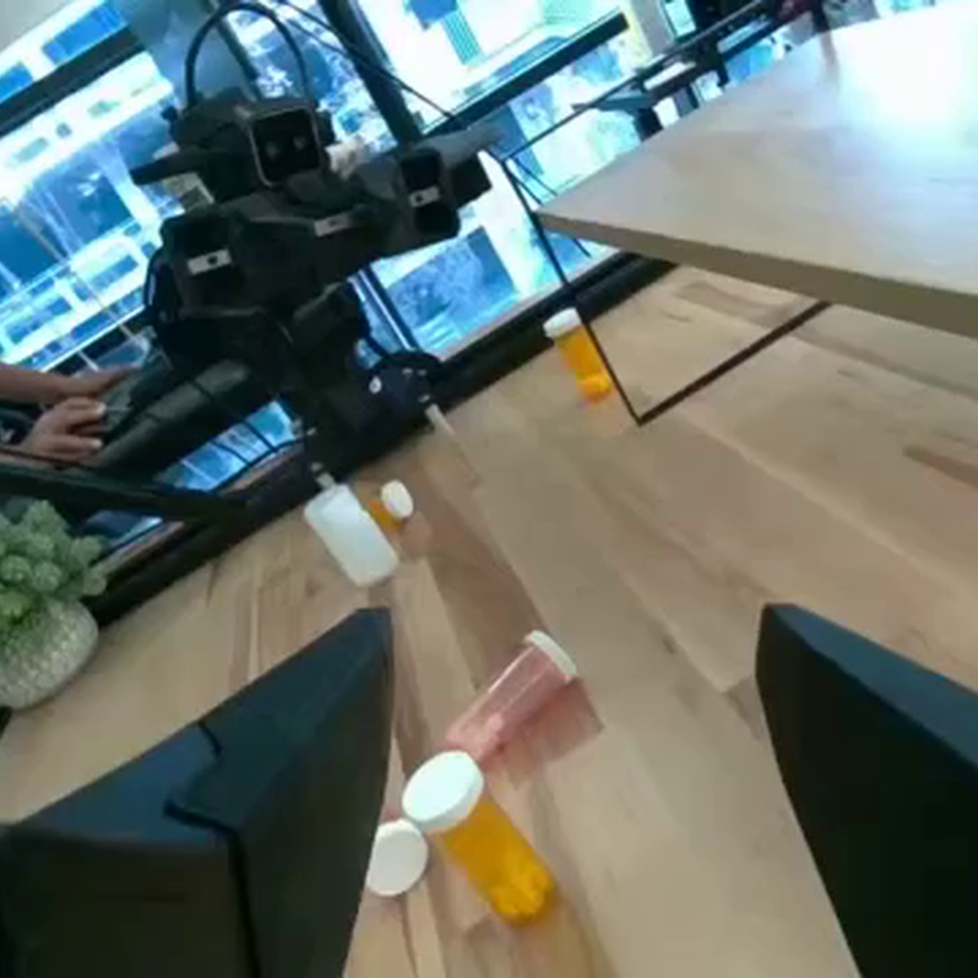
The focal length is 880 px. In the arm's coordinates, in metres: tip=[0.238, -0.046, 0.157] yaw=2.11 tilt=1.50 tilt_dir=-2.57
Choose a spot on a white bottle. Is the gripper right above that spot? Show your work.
White bottle: at (335, 514)
Going straight down, the gripper lands: below the picture
Error right in the picture ≈ -0.188 m
Error up in the picture ≈ 0.391 m
Picture right, in the arm's axes = (cos(yaw), sin(yaw)) = (cos(2.11), sin(2.11)) = (-0.513, 0.858)
Picture up, in the arm's axes = (-sin(yaw), cos(yaw)) = (-0.858, -0.513)
Move = error right × picture right + error up × picture up = -0.188 × (-0.513, 0.858) + 0.391 × (-0.858, -0.513) = (-0.239, -0.362) m
Target = tip + move = (0.238, -0.046) + (-0.239, -0.362) = (-0.001, -0.408) m
Length of the move = √((-0.239)² + (-0.362)²) = 0.434 m
Lined up (within 0.02 m)? 0.434 ≥ 0.02, so no
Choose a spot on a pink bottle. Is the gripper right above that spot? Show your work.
Pink bottle: at (539, 669)
Going straight down, the gripper lands: below the picture
Error right in the picture ≈ -0.078 m
Error up in the picture ≈ 0.223 m
Picture right, in the arm's axes = (cos(yaw), sin(yaw)) = (cos(2.11), sin(2.11)) = (-0.513, 0.858)
Picture up, in the arm's axes = (-sin(yaw), cos(yaw)) = (-0.858, -0.513)
Move = error right × picture right + error up × picture up = -0.078 × (-0.513, 0.858) + 0.223 × (-0.858, -0.513) = (-0.151, -0.181) m
Target = tip + move = (0.238, -0.046) + (-0.151, -0.181) = (0.087, -0.227) m
Length of the move = √((-0.151)² + (-0.181)²) = 0.236 m
Lined up (within 0.02 m)? 0.236 ≥ 0.02, so no
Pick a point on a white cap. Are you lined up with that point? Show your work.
White cap: at (444, 789)
Going straight down, the gripper lands: below the picture
Error right in the picture ≈ -0.092 m
Error up in the picture ≈ 0.118 m
Picture right, in the arm's axes = (cos(yaw), sin(yaw)) = (cos(2.11), sin(2.11)) = (-0.513, 0.858)
Picture up, in the arm's axes = (-sin(yaw), cos(yaw)) = (-0.858, -0.513)
Move = error right × picture right + error up × picture up = -0.092 × (-0.513, 0.858) + 0.118 × (-0.858, -0.513) = (-0.054, -0.139) m
Target = tip + move = (0.238, -0.046) + (-0.054, -0.139) = (0.184, -0.185) m
Length of the move = √((-0.054)² + (-0.139)²) = 0.149 m
Lined up (within 0.02 m)? 0.149 ≥ 0.02, so no
